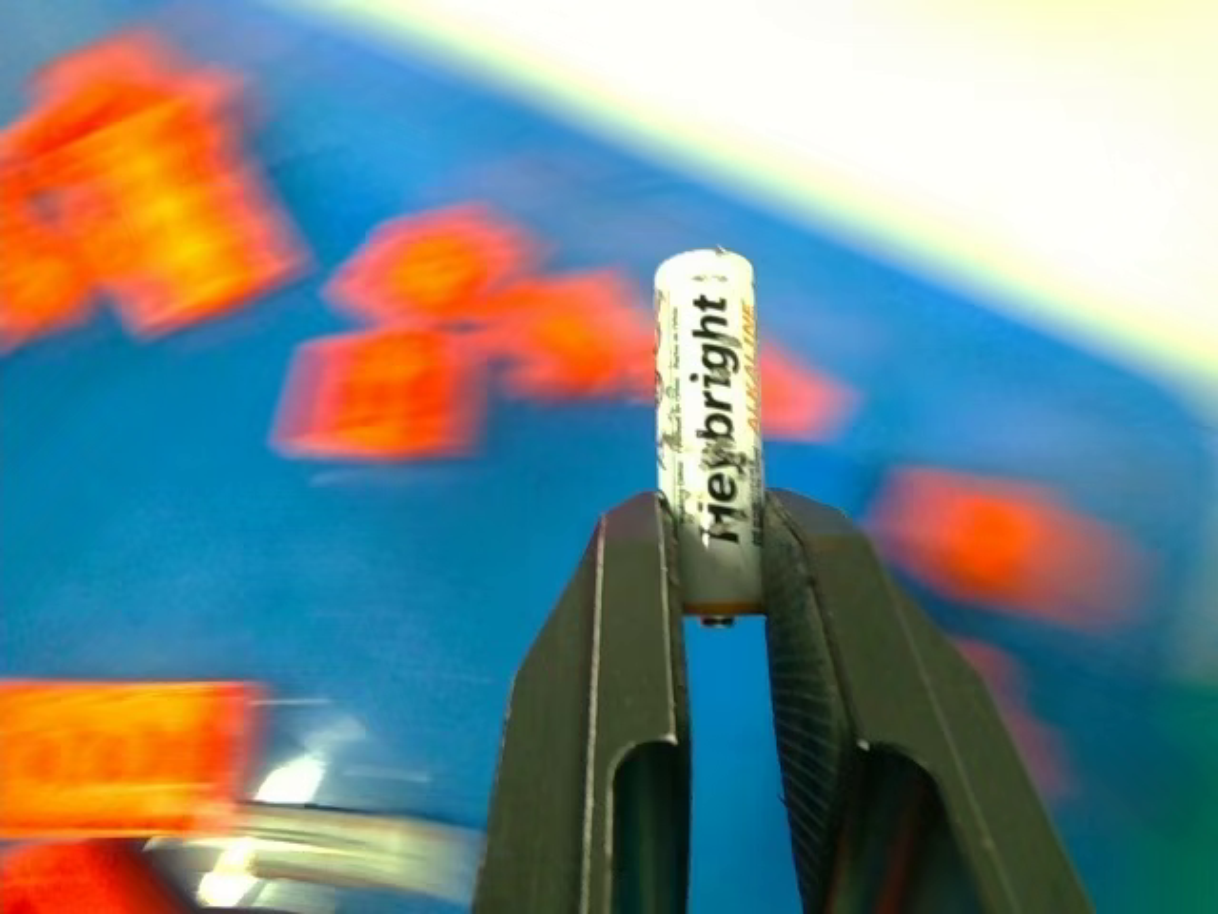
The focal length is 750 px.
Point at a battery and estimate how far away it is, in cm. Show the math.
Pixel: (708, 398)
Endpoints: (656, 437), (759, 432)
Size in the image = sqrt((759 - 656)^2 + (437 - 432)^2) = 103 px
Physical size ≈ 1.3 cm
Depth = focal length * physical size / size in the image = 750 * 1.3 / 103 = 9.5 cm
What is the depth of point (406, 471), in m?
0.183
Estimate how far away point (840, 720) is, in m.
0.061
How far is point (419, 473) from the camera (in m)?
0.183
